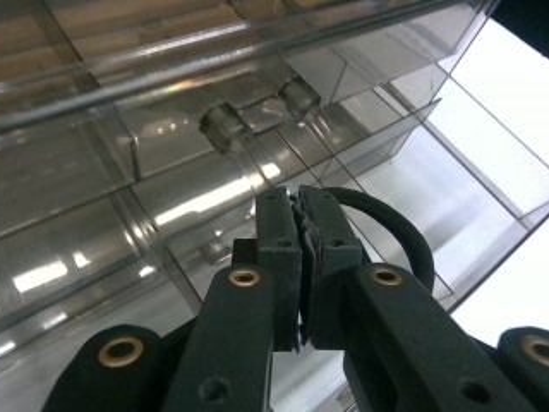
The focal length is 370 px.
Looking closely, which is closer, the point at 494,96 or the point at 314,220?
the point at 314,220

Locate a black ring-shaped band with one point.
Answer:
[398,236]

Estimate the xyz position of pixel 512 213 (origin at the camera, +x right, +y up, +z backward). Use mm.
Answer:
(138, -5, -223)

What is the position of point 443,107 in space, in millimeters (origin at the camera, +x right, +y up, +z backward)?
(117, 69, -265)

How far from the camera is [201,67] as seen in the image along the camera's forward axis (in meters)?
0.09

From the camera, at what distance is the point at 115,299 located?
0.522ft

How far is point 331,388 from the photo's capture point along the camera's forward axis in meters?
0.15

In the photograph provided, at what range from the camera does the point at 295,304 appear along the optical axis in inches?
3.27

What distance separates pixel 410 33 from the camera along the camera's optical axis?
0.424 ft

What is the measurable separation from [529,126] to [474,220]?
0.11 metres

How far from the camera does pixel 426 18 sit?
0.13m

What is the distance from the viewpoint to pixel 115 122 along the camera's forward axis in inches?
3.13

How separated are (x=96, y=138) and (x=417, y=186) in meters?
0.19

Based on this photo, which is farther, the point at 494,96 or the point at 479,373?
the point at 494,96

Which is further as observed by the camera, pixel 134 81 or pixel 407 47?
pixel 407 47

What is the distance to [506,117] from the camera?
0.27 meters

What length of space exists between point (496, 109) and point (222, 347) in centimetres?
29.2

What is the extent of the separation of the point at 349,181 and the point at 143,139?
0.14m
